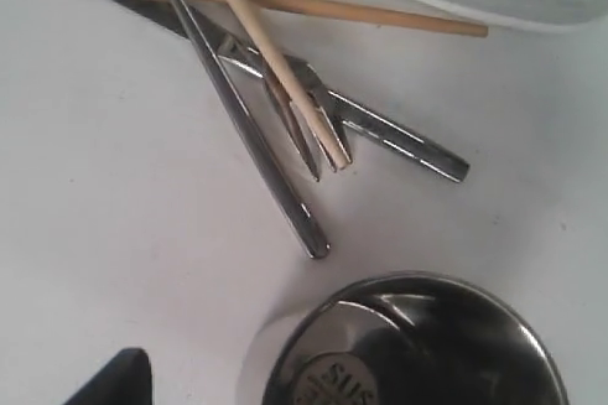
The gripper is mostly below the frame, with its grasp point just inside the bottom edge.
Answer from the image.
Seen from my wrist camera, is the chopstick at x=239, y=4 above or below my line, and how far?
Looks like 71 millimetres up.
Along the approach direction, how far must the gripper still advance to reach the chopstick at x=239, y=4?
Close to 150 millimetres.
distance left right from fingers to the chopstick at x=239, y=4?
For the chopstick at x=239, y=4: 12 millimetres to the left.
